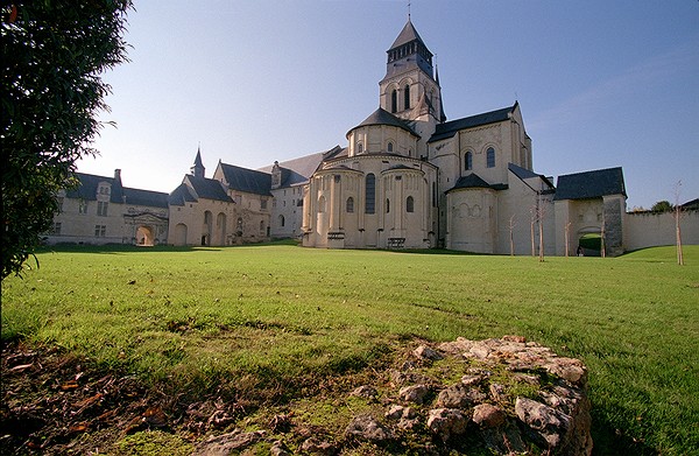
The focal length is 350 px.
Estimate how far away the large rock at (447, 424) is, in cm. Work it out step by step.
Opposite edges: (426, 423), (468, 423)
Real size ≈ 35.7 cm
Size in the image = 468 - 426 = 42 px
Depth = focal length · real size / size in the image = 350 · 35.7 / 42 = 297.5 cm
